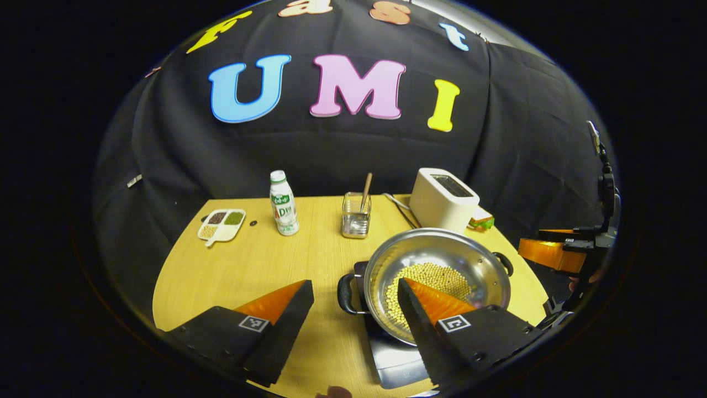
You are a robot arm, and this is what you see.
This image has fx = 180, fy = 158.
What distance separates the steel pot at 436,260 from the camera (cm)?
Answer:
That's 33.1 centimetres.
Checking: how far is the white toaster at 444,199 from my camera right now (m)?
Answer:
Estimated at 0.411 metres.
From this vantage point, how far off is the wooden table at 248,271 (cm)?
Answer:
35.0 centimetres, roughly.
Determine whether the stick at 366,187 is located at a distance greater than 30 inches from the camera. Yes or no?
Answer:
No
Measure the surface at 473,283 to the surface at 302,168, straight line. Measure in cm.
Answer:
Best guess: 71.0 centimetres.
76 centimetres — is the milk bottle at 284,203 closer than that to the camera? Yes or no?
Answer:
Yes
